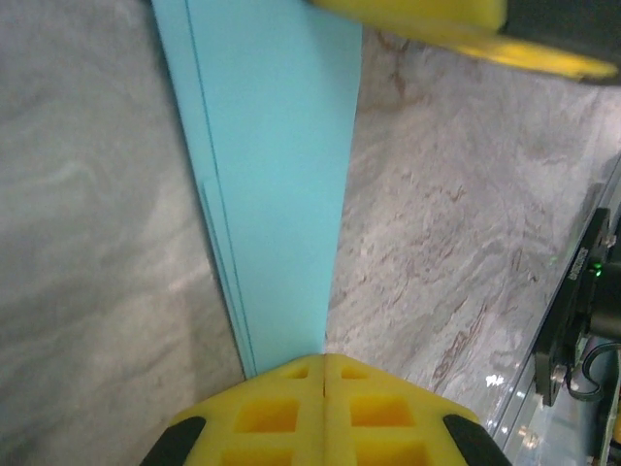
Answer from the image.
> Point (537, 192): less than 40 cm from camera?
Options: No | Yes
Yes
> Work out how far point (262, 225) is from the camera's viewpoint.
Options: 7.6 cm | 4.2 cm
7.6 cm
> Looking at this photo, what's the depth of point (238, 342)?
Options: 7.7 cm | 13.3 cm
7.7 cm
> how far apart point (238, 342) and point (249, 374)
0.9 cm
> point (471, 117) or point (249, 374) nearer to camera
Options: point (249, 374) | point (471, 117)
point (249, 374)
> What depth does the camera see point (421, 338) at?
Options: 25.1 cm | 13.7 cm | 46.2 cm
13.7 cm
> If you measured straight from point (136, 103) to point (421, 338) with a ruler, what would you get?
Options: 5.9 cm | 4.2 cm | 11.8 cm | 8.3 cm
11.8 cm
